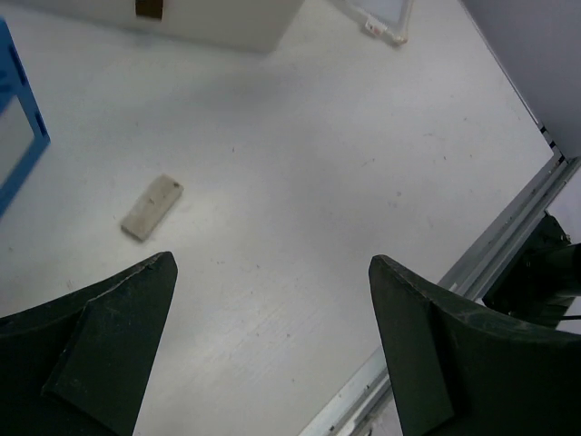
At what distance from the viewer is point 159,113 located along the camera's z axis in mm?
309

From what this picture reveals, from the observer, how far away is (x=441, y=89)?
480 mm

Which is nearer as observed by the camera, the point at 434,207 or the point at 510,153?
the point at 434,207

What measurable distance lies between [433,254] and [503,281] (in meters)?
0.114

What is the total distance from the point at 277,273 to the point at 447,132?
30.9 cm

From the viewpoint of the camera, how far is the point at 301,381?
0.307 meters

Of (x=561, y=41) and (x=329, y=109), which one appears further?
(x=561, y=41)

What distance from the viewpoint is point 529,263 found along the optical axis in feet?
1.480

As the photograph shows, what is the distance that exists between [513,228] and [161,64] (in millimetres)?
475

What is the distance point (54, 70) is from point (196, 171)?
0.443ft

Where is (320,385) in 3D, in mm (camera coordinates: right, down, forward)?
(32, 145, 313)

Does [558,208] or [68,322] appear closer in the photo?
[68,322]

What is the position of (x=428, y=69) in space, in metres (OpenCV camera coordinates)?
(0.197, -0.206, 0.479)

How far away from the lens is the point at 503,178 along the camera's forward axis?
491mm

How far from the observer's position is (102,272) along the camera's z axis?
0.263 m

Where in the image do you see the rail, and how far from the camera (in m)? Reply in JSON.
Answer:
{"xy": [472, 263], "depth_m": 0.427}

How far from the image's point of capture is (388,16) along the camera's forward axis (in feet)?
1.518

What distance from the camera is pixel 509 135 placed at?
1.711 feet
